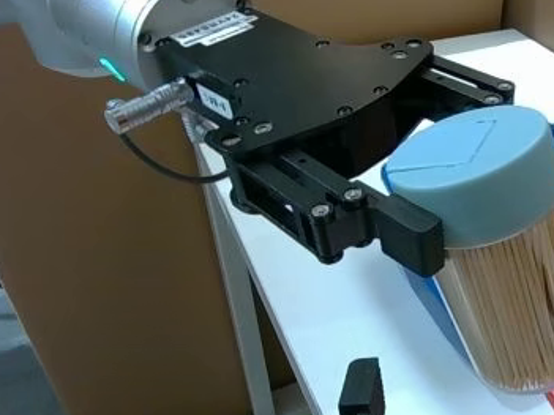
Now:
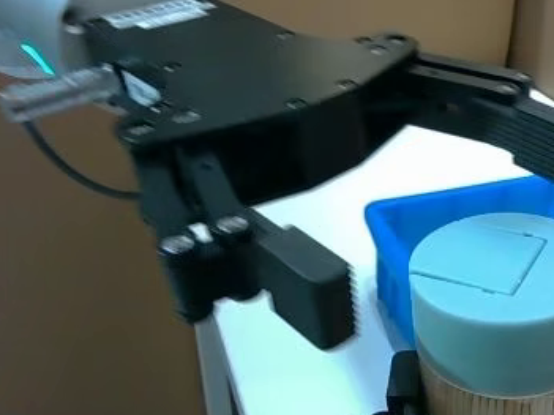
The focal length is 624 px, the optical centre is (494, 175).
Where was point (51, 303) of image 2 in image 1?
[92, 266]
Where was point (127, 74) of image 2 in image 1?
[199, 86]
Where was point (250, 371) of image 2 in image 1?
[292, 318]
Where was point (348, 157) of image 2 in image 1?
[385, 148]
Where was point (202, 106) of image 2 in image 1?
[273, 117]
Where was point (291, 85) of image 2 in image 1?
[338, 94]
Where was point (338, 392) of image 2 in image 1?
[371, 331]
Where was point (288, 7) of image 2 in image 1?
out of view
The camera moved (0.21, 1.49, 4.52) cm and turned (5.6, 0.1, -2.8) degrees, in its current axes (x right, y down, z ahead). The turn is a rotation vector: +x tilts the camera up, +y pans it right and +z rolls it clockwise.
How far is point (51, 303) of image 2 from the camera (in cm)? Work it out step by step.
Match in image 1: (92, 266)
Lens distortion: too large to triangulate
Estimated depth ≈ 72.0 cm
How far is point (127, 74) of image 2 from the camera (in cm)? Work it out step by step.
Match in image 1: (199, 86)
Lens distortion: small
Corrected for the turn = (199, 86) rotated by (-5.6, -0.1, 2.8) degrees = (204, 133)
Shift in x = 204 − 127 = 77 px
Pixels from centre = 204 − 494 = -290 px
Depth = (focal length × move right − pixels from centre × move ahead) / shift = (624 × 0.21 − (-290) × 4.52) / 77 = (131.04 − (-1310.8)) / 77 = 1441.84 / 77 = 18.7 cm
